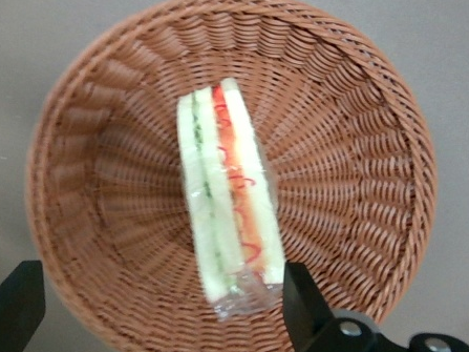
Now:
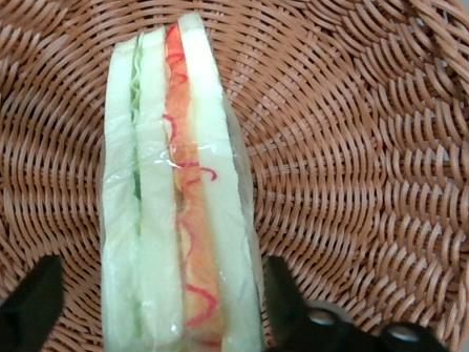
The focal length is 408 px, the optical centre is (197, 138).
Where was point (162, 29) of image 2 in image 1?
[209, 87]
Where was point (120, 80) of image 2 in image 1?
[186, 124]
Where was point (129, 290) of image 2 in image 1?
[211, 248]
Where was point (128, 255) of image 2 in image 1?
[209, 229]
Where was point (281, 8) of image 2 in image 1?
[286, 68]
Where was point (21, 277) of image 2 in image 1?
[113, 256]
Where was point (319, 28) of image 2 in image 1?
[311, 81]
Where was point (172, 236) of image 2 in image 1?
[232, 217]
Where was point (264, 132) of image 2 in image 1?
[277, 151]
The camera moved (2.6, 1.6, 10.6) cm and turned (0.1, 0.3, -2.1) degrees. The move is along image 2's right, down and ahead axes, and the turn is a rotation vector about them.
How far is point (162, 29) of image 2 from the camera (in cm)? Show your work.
Match in image 1: (209, 87)
Lens distortion: small
With the camera's turn undone = (209, 87) rotated by (-0.1, -0.3, 2.1) degrees = (209, 88)
Disparity in y = 88 - 29 = 59 px
Pixels from centre = 88 - 138 = -50 px
Depth = (focal length * move down - pixels from centre * move ahead) / disparity = (408 * 1.6 - (-50) * 10.6) / 59 = (652.8 - (-530)) / 59 = 1182.8 / 59 = 20.0 cm
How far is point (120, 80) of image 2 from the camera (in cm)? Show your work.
Match in image 1: (186, 124)
Lens distortion: small
With the camera's turn undone = (186, 124) rotated by (-0.1, -0.3, 2.1) degrees = (184, 124)
Disparity in x = 184 - 120 = 64 px
Pixels from centre = 184 - 197 = -13 px
Depth = (focal length * move right - pixels from centre * move ahead) / disparity = (408 * 2.6 - (-13) * 10.6) / 64 = (1060.8 - (-137.8)) / 64 = 1198.6 / 64 = 18.7 cm
